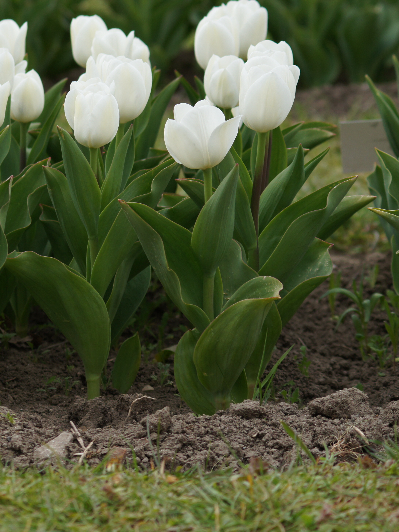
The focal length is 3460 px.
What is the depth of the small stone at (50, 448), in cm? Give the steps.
Edges: (34, 460), (73, 436)
True span: about 4.9 cm
Apparent span = sqrt((73 - 34)^2 + (460 - 436)^2) = 46 px
Distance = focal length * true span / apparent span = 3460 * 4.9 / 46 = 368.6 cm
